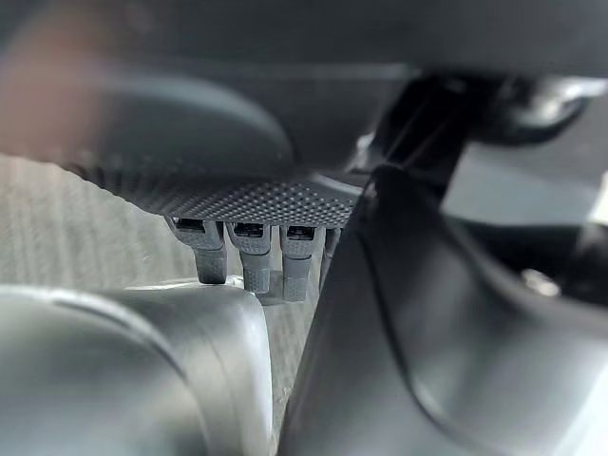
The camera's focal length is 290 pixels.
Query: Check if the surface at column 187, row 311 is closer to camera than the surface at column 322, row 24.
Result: Nope.
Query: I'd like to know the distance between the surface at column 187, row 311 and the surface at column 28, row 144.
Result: 5.9 cm.
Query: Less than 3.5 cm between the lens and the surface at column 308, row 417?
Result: Nope.
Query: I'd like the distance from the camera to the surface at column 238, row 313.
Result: 12.0 cm.
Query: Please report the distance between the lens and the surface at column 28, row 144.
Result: 6.2 cm.
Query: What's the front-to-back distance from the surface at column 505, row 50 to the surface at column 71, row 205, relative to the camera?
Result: 47.9 cm.
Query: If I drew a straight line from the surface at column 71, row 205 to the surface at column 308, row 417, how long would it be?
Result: 64.1 cm.
